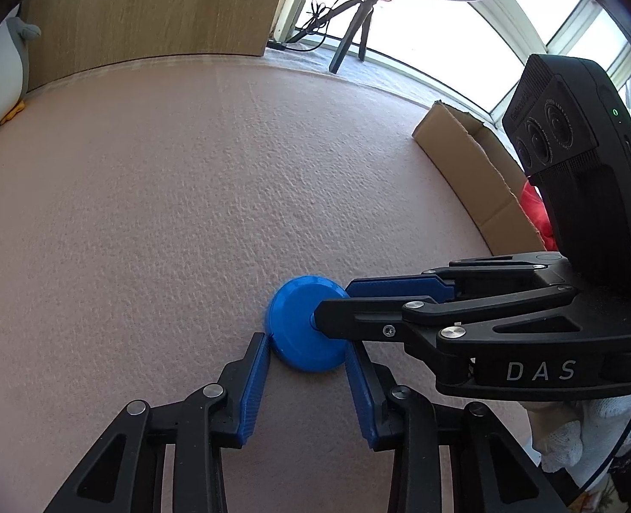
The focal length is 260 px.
Next: point 352,434 or point 500,311, which is closer to the camera?
=> Point 500,311
Does the camera see point 132,358 from a shorter distance than point 224,214?
=> Yes
From where this photo was taken, how far away is point 291,132?
=> About 21.7 centimeters
Which of point 456,294 and point 316,128 is the camera farther from?
=> Point 316,128
Let me check the distance from point 132,358 to point 352,434.
=> About 11.9 centimeters
Not the pixel distance, the real one: how far is point 500,311 from point 291,132?
=> About 21.1 centimeters
